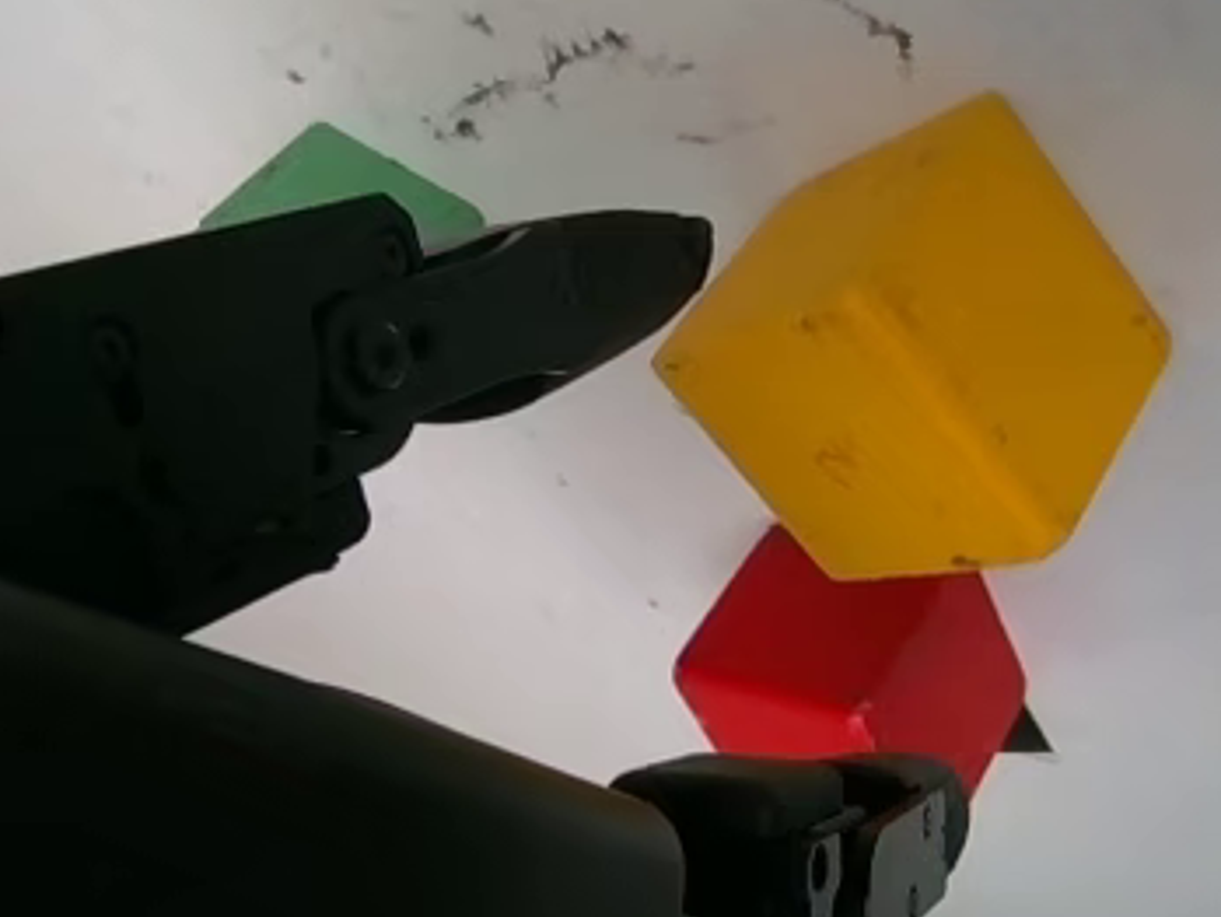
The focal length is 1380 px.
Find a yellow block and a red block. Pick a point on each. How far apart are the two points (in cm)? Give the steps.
Yellow block: pixel (928, 351), depth ≈ 17.2 cm
Red block: pixel (802, 666), depth ≈ 26.3 cm
Offset in the image plane ≈ 5.2 cm
Depth offset = 26.3 - 17.2 = 9.1 cm
Total distance = sqrt(offset in the image plane^2 + depth offset^2) = sqrt(5.2^2 + 9.1^2) = 10.5 cm
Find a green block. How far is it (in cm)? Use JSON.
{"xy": [344, 159], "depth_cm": 29.9}
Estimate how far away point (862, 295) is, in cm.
17.0
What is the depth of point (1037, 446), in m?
0.182
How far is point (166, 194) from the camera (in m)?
0.376
